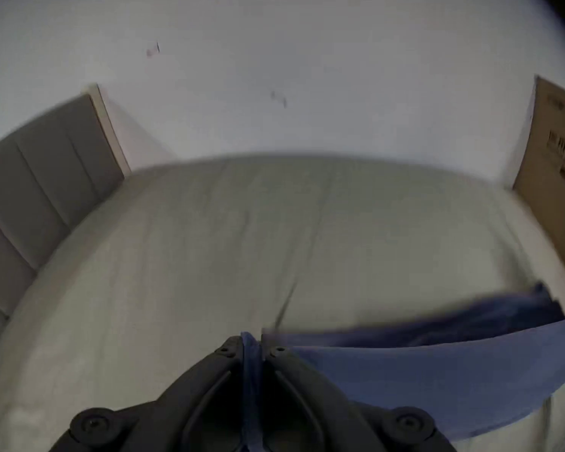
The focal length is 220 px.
Q1. how far apart point (209,343) and point (152,350)
Report lengths in centimeters. No need to be exact.
A1. 7

Q2. Point (323,293) and point (78,315): distance, in centimeters? No need to be exact.
A2. 37

Q3. Looking at this photo, is point (77,145) or point (152,350) farther from where the picture was taken?
A3. point (77,145)

Q4. Is point (323,293) nearer the camera than point (209,343) is? (Y/N)
A4. N

Q5. how far away is point (130,333) from the camera in this shot
Report lengths in centimeters. No need to be exact.
A5. 20

Q6. Guess how far point (329,212) is from the lens. Report lengths in centimeters. No need to be exact.
A6. 38

Q7. Camera distance of point (78,315), in centimeters? No need to be exact.
A7. 21

